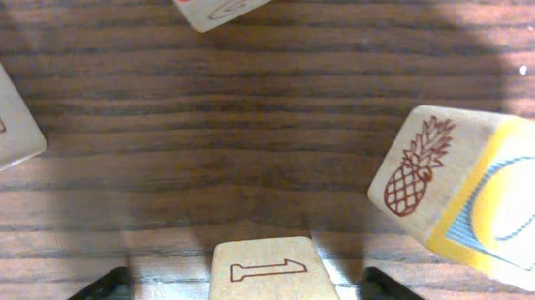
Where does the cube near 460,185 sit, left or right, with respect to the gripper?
right

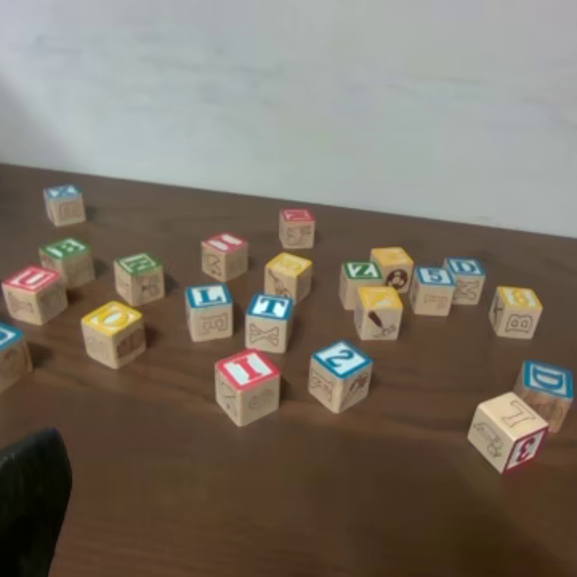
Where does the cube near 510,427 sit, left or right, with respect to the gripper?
right

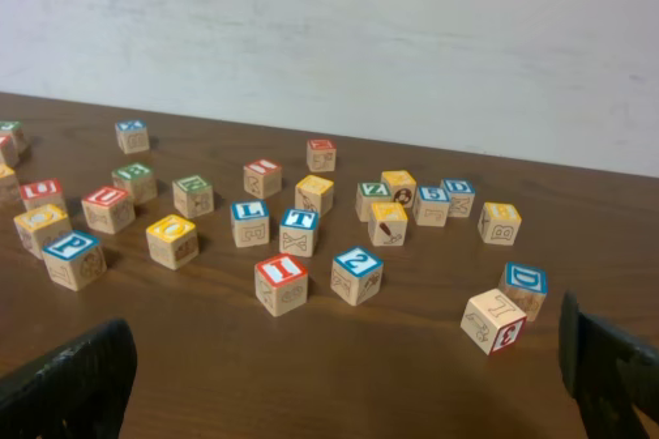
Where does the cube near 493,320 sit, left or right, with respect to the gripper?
right

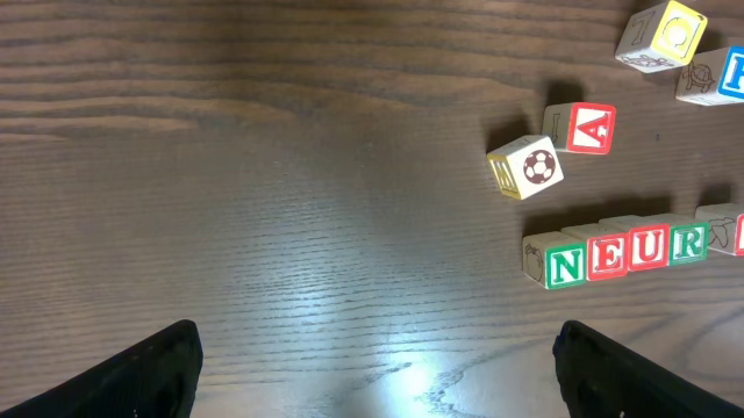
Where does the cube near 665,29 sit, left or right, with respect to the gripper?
right

